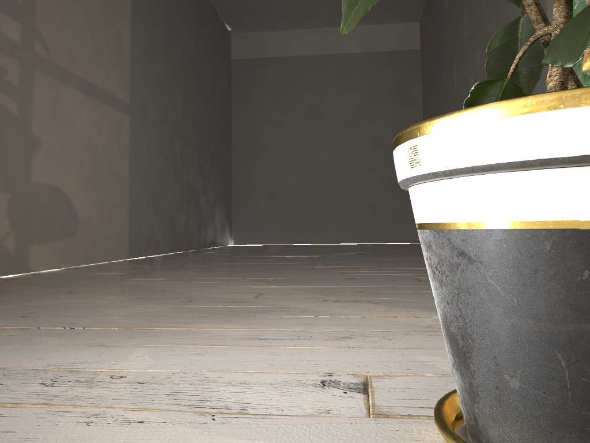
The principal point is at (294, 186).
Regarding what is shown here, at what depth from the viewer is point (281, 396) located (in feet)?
2.09

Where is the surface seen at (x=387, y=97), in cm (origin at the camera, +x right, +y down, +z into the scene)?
(126, -122, 695)

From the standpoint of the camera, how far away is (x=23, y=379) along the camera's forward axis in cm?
72

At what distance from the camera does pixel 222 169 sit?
21.7 ft

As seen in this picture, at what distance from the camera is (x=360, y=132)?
695cm

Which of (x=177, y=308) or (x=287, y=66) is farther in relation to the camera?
(x=287, y=66)

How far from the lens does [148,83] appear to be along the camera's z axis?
14.0 ft

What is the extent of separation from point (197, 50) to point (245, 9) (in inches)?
46.7

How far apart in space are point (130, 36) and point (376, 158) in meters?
3.87

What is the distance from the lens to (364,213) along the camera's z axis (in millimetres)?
6857

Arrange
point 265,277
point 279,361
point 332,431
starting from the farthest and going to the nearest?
point 265,277 → point 279,361 → point 332,431

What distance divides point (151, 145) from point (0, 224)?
1.93m

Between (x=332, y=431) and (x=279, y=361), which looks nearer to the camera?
(x=332, y=431)

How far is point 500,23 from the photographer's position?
3.22 metres

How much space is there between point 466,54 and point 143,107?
8.78 feet

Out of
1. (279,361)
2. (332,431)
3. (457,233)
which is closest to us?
(457,233)

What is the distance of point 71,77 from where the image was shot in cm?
310

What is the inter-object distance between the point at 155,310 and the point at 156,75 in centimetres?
348

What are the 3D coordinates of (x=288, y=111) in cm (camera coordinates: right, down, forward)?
(-8, -104, 709)

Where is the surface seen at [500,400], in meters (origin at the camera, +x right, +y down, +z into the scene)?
(0.16, 0.17, 0.40)

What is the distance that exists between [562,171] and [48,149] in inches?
116

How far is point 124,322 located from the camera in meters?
1.17

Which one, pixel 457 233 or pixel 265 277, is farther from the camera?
pixel 265 277
